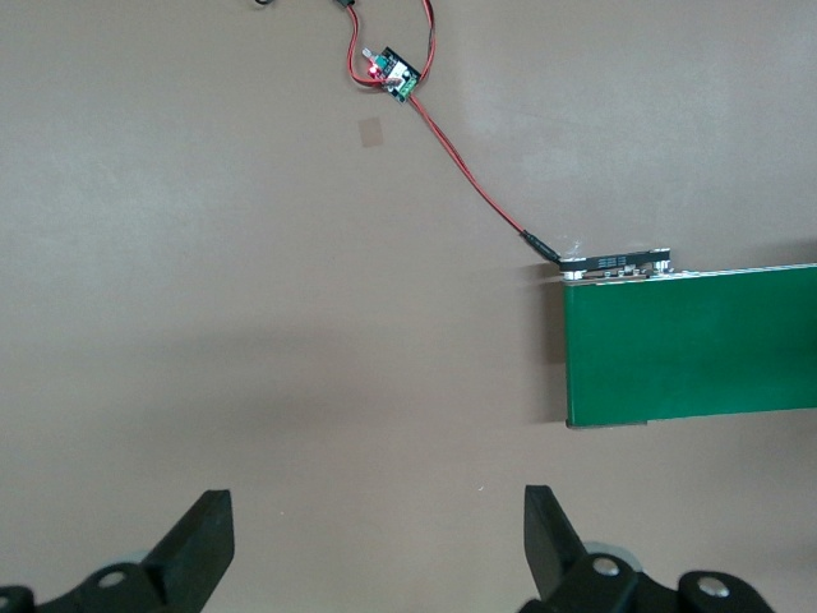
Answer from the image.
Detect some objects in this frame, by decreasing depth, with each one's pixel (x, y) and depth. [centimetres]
- small circuit board: [400, 78]; 52.2 cm
- green box: [678, 345]; 49.9 cm

